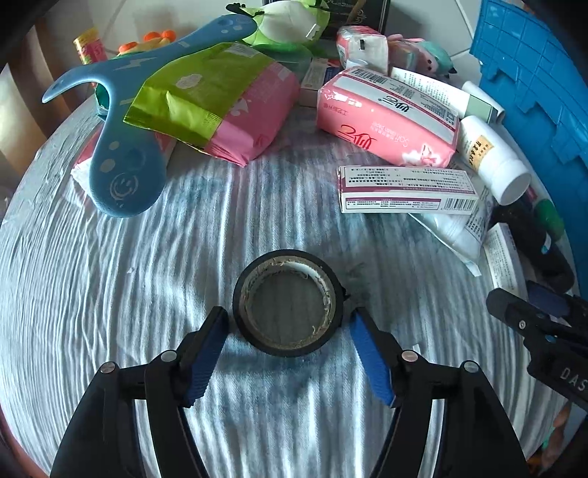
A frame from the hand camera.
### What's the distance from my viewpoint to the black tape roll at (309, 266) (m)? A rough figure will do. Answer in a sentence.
The black tape roll at (309, 266) lies at roughly 0.12 m from the camera.

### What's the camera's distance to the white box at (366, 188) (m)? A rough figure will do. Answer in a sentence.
The range from the camera to the white box at (366, 188) is 0.13 m.

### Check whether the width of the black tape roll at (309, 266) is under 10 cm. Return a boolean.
true

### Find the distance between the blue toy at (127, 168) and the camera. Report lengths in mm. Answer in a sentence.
Measured from the camera, the blue toy at (127, 168) is 102 mm away.

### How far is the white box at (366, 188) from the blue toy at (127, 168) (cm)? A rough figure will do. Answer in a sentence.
The distance separating the white box at (366, 188) and the blue toy at (127, 168) is roughly 15 cm.

